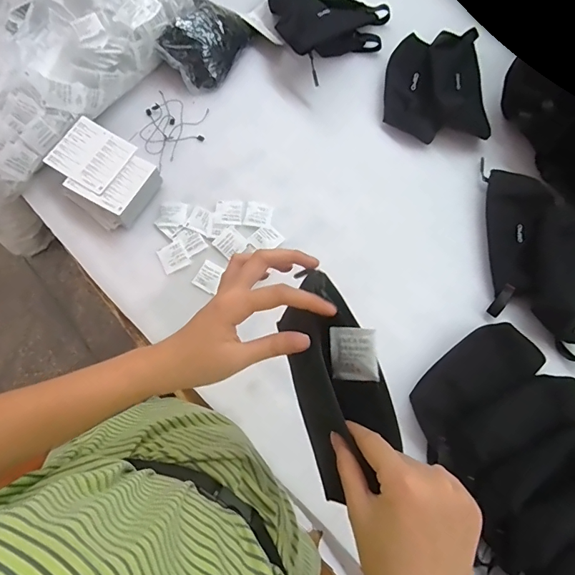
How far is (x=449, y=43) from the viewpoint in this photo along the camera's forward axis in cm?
68.9

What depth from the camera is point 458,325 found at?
570 mm

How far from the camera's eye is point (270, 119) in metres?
0.683

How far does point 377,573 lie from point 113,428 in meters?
0.317

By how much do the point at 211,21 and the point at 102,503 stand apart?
2.266 ft

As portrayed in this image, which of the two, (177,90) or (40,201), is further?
(177,90)

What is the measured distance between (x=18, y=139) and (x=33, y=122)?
0.103 ft

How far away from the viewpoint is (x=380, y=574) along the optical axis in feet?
0.824

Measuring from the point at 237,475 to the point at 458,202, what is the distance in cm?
49.3

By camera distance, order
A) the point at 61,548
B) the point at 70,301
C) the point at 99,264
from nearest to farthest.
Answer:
the point at 61,548, the point at 99,264, the point at 70,301

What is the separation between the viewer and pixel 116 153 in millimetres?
609

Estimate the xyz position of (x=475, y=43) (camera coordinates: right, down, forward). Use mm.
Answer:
(314, -407, 702)

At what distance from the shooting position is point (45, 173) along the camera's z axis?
24.86 inches

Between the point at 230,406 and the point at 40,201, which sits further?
the point at 40,201

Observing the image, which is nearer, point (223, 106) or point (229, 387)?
point (229, 387)

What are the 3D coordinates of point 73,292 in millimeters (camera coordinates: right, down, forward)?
(-715, 16, 1404)

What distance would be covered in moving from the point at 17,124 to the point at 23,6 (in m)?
0.212

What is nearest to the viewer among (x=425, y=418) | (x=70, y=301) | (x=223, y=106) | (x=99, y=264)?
(x=425, y=418)

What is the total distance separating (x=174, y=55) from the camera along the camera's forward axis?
2.173 ft

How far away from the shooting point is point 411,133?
657mm

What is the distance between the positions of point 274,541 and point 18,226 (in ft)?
4.263

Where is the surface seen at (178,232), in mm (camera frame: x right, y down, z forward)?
(-159, -80, 615)

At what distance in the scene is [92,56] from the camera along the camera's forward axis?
61.7 centimetres
